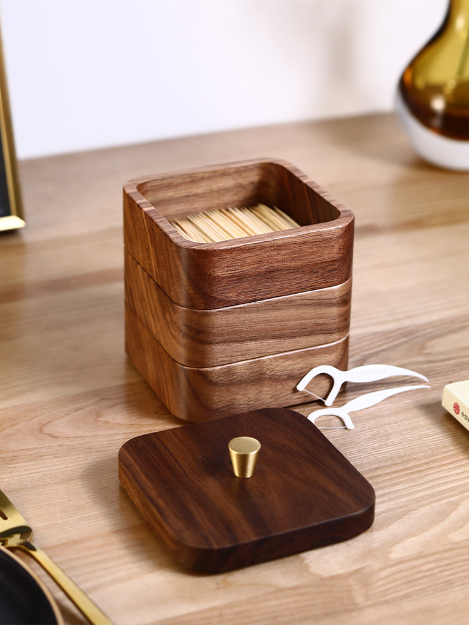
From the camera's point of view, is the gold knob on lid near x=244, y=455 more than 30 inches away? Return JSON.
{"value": false}
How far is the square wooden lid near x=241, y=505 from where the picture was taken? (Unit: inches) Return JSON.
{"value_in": 23.5}
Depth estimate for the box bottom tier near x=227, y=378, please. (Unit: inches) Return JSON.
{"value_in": 26.2}
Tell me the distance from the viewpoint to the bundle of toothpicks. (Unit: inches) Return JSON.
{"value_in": 28.0}
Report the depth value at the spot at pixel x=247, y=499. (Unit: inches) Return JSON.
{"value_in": 23.7}
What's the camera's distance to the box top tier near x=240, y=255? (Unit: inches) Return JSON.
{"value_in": 25.1}
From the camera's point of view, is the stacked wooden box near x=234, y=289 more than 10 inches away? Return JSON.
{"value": true}
